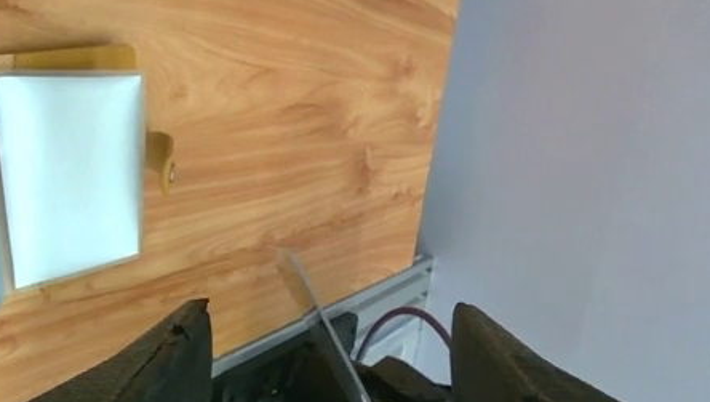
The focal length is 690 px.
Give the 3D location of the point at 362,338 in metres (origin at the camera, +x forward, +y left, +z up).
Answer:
(0.657, -0.006, -0.132)

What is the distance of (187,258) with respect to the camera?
39.9cm

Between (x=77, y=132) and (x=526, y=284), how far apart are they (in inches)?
22.45

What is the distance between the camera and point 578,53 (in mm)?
701

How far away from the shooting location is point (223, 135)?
1.324ft

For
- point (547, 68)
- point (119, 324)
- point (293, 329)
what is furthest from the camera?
point (547, 68)

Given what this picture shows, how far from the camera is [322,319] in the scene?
0.568 metres

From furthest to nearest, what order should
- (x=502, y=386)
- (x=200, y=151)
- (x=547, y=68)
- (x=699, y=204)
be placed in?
1. (x=547, y=68)
2. (x=699, y=204)
3. (x=200, y=151)
4. (x=502, y=386)

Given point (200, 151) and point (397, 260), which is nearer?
point (200, 151)

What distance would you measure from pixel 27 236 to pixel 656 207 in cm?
59.0

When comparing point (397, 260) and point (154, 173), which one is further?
point (397, 260)

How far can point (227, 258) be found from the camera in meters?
0.435

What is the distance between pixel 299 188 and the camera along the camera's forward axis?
0.498 m

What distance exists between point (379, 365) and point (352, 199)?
0.489 feet

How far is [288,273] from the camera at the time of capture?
51.3 cm

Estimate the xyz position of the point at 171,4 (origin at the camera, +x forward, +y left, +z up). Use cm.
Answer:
(34.5, 9.1, 9.7)

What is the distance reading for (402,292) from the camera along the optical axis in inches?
28.80

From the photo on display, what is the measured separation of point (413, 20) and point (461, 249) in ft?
0.907

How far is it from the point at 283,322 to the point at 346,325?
0.313ft

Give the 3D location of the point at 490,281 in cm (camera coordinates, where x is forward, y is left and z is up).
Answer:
(76.8, -14.9, -8.9)

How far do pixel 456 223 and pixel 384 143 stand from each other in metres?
0.198

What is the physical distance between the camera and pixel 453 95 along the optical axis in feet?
2.491

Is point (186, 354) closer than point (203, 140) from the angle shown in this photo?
Yes
